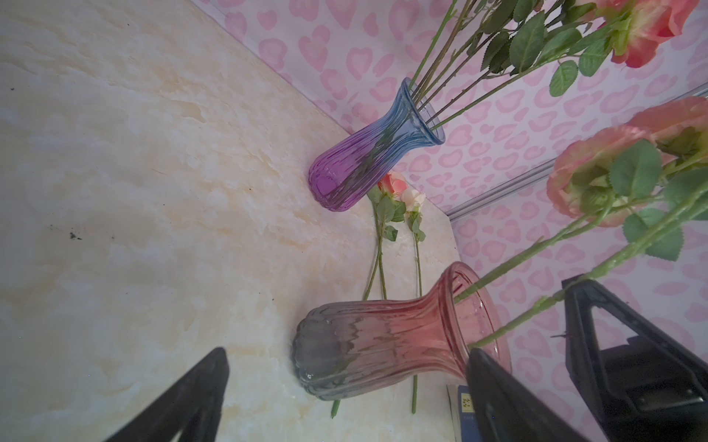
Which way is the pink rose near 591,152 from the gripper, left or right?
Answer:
right
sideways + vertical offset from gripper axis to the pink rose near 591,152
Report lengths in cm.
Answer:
right 21.1 cm and up 4.3 cm
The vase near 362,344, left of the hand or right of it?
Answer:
right
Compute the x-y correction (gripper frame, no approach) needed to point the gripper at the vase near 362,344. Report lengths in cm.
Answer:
right 2.0 cm and down 12.6 cm
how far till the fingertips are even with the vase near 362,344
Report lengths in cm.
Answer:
10.8 cm
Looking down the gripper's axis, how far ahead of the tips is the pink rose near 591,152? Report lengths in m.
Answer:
0.146 m
